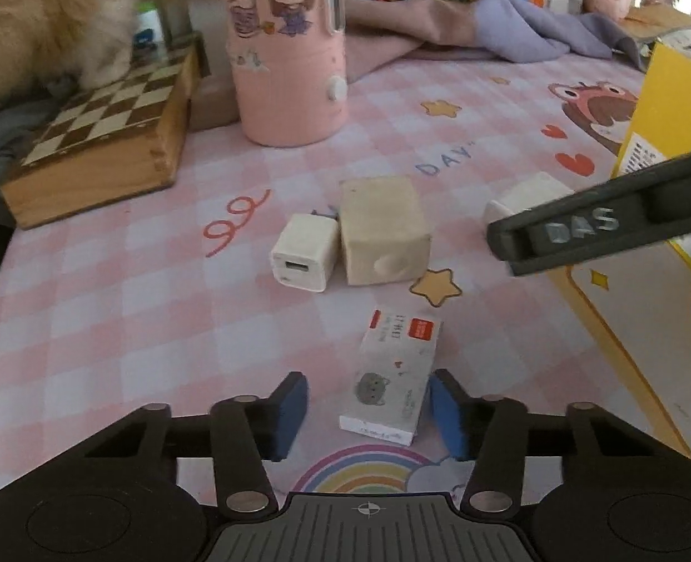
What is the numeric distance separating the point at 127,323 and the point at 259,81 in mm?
182

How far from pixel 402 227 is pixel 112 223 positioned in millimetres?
203

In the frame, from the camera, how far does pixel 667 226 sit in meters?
0.08

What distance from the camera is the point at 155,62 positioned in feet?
1.16

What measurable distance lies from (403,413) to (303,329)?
6.8 centimetres

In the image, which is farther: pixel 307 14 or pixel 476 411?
pixel 307 14

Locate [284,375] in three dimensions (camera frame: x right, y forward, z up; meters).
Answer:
(-0.028, 0.183, -0.042)

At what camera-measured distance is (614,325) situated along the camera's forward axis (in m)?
0.19

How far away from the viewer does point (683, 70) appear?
0.544ft

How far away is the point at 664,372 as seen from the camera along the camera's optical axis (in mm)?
165

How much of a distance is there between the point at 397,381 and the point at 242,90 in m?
0.24

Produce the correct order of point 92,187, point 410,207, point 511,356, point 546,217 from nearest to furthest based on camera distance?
1. point 546,217
2. point 511,356
3. point 410,207
4. point 92,187

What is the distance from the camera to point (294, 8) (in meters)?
0.22

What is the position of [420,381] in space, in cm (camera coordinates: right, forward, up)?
(3.0, 16.2, -4.0)

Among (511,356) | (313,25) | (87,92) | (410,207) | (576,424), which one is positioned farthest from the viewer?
(87,92)

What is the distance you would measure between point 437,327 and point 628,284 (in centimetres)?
12.9

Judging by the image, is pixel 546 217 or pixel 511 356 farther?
pixel 511 356

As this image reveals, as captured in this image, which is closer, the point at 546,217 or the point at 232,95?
the point at 546,217

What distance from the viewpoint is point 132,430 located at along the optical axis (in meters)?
0.08

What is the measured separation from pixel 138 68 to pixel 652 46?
2.374ft

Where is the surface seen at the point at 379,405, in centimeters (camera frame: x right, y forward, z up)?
(1.3, 15.6, -4.8)

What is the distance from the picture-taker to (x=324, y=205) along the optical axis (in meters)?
0.26

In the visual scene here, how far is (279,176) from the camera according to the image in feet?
0.92
